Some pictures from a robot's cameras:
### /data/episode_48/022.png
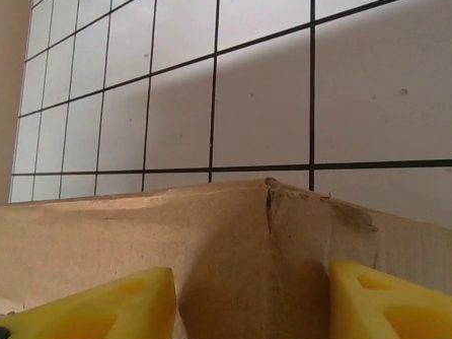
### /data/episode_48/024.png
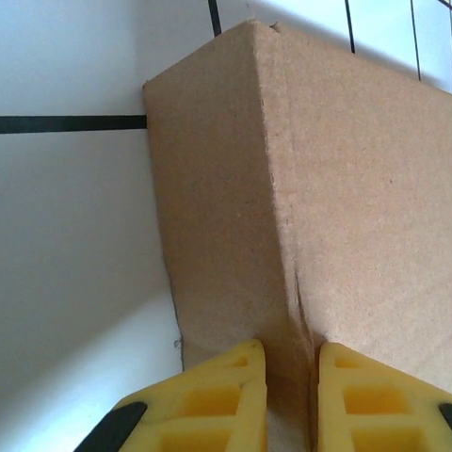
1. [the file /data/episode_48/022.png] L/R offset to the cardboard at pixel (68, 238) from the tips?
Left 6.4 cm.
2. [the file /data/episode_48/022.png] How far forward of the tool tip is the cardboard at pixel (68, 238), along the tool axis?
4.4 cm.
